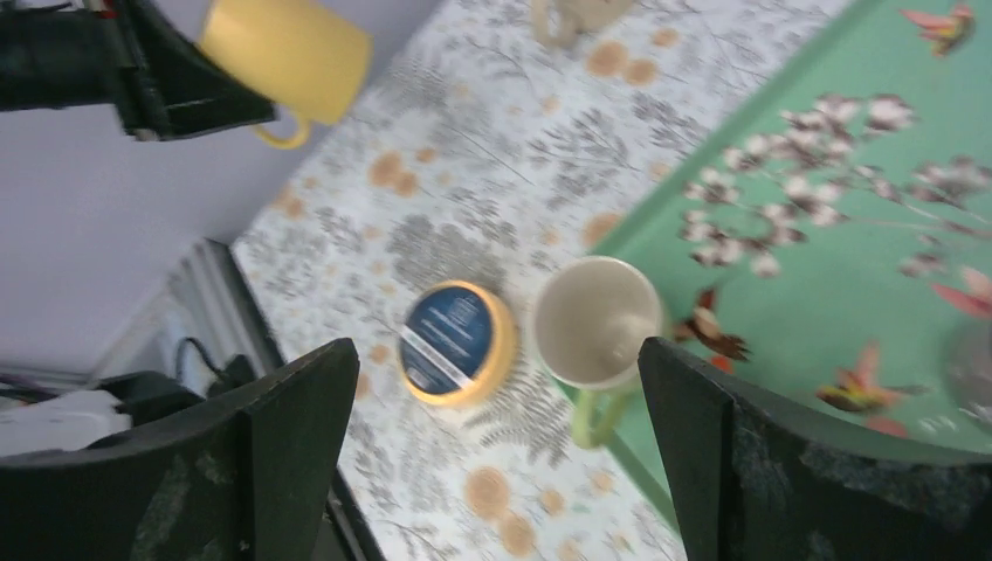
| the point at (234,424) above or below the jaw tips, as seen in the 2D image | below |
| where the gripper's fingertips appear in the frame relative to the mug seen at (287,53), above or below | below |
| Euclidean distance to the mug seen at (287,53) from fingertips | 31.6 cm |
